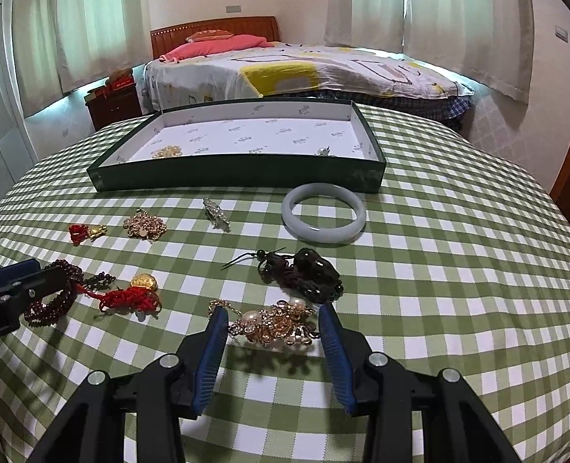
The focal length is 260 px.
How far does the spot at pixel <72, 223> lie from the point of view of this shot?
21.3 cm
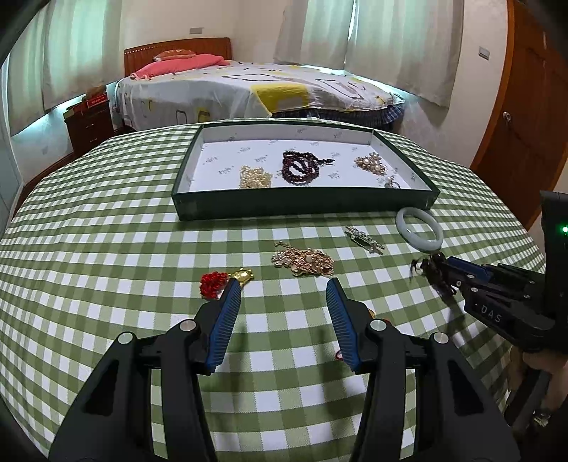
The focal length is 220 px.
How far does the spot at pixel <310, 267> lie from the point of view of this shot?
17.7 cm
